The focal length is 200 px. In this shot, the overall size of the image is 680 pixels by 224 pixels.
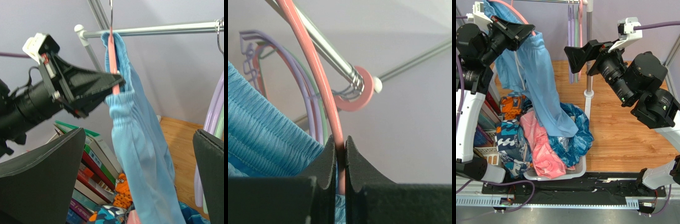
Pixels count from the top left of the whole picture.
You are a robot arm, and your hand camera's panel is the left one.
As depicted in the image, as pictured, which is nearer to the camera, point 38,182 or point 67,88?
point 38,182

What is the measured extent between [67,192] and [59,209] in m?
0.013

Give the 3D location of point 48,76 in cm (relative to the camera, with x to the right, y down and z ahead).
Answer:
(-9.3, -5.3, 31.3)

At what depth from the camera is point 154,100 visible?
0.988 meters

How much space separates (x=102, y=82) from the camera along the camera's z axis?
12.36 inches

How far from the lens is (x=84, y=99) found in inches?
11.95

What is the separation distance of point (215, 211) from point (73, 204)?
1.989 ft

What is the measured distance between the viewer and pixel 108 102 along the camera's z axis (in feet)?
1.023

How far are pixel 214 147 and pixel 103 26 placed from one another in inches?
32.04

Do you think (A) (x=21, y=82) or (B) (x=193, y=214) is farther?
(A) (x=21, y=82)

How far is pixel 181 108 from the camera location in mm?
889

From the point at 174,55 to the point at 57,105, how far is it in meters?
0.551

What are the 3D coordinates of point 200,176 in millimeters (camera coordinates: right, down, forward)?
(59, 43, 126)

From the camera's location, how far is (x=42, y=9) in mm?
695

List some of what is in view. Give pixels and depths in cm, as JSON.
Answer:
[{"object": "rail", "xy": [166, 29], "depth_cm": 37.5}]

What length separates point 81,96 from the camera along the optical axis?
300mm

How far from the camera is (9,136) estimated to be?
1.097 ft
